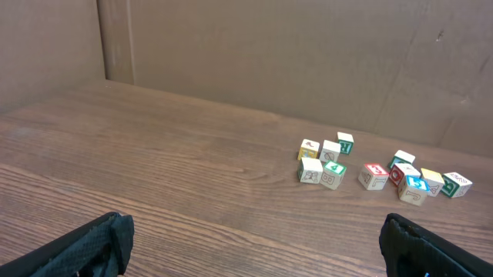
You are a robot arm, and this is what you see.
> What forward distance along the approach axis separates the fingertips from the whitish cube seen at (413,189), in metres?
0.23 metres
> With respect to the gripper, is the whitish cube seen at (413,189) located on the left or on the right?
right
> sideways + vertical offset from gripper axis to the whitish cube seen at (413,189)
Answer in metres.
right: 0.25 metres, down: 0.16 metres
